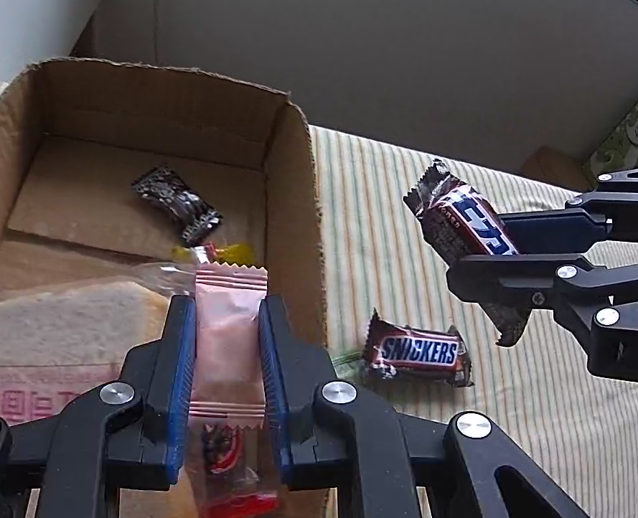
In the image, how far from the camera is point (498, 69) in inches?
28.38

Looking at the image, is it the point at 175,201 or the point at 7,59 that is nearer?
the point at 175,201

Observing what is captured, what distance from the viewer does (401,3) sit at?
601 mm

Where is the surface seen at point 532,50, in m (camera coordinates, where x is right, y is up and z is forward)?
(0.415, 0.357, 0.686)

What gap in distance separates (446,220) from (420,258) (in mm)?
151

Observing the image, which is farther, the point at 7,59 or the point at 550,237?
the point at 7,59

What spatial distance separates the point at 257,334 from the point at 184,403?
3.8cm

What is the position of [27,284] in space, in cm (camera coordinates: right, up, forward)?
(-15.0, -1.8, 19.4)

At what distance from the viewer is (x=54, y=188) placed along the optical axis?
222mm

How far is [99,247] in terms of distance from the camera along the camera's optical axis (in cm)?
21.8

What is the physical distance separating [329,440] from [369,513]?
21mm

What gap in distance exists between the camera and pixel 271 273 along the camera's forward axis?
0.24 m

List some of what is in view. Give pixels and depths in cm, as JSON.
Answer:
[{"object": "cardboard box", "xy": [299, 177], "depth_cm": 23.3}, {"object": "pink sachet", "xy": [227, 328], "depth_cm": 11.7}]

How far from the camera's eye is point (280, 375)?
0.09 metres

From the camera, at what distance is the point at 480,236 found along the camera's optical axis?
0.505 ft

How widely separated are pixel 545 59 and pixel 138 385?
87.4cm

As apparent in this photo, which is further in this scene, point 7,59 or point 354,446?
point 7,59

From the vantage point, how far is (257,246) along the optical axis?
0.837ft
